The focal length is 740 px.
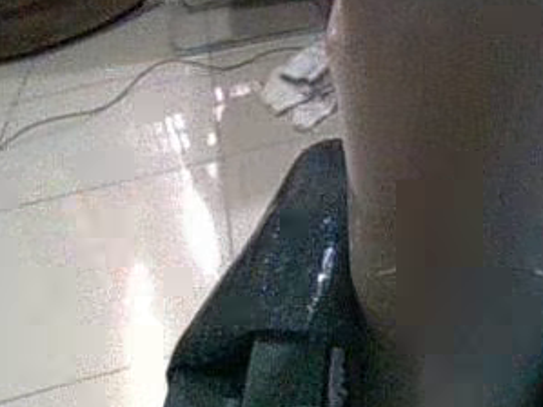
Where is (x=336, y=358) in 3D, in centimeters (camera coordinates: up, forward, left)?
(-1.3, 6.2, -0.5)

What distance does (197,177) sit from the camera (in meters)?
1.494

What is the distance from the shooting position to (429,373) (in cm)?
6.6

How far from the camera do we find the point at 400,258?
2.36 inches

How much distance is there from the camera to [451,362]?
65 millimetres

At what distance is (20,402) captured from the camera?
113.4 cm

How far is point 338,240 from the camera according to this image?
67 mm

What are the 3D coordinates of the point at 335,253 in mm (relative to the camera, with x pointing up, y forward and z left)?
(-4, 66, -6)

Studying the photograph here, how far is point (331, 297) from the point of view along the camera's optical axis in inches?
2.49

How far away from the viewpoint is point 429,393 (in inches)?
2.68

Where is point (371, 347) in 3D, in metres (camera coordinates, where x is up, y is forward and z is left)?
(-0.013, 0.069, -0.009)

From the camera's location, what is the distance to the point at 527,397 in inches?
2.74
